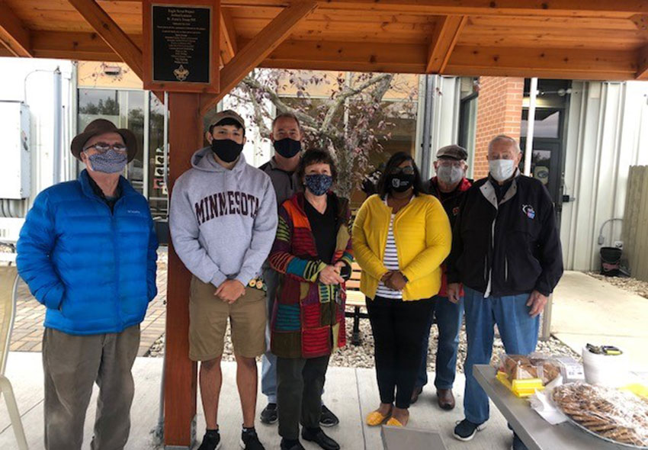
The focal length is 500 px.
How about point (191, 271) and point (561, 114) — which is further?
point (561, 114)

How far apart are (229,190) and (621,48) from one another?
11.4ft

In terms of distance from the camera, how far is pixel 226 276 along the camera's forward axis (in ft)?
9.24

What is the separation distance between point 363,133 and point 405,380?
3779 mm

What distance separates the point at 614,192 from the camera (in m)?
9.33

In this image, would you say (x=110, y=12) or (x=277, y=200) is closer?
(x=277, y=200)

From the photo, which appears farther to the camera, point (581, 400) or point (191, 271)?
point (191, 271)

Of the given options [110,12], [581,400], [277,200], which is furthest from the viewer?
[110,12]

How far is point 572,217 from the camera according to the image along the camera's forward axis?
30.9 ft

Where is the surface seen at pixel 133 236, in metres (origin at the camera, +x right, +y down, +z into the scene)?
(-1.04, 0.06, 2.70)

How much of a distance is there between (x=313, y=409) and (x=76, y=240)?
68.2 inches

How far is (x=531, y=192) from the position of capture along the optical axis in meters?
3.15

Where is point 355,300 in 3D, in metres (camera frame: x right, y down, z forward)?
(0.31, 0.75, 4.91)

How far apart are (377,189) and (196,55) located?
4.66ft

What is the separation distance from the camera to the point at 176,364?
3.05 m

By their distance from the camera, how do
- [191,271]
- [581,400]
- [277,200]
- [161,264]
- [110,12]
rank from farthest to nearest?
[161,264]
[110,12]
[277,200]
[191,271]
[581,400]

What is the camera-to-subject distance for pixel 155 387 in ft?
13.2

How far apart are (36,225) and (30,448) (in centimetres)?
158

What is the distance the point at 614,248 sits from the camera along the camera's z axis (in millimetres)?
9211

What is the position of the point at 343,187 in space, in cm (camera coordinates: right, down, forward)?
(25, -48, 626)

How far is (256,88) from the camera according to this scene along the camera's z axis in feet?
19.8

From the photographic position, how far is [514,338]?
3182 millimetres

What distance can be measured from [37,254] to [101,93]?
833cm
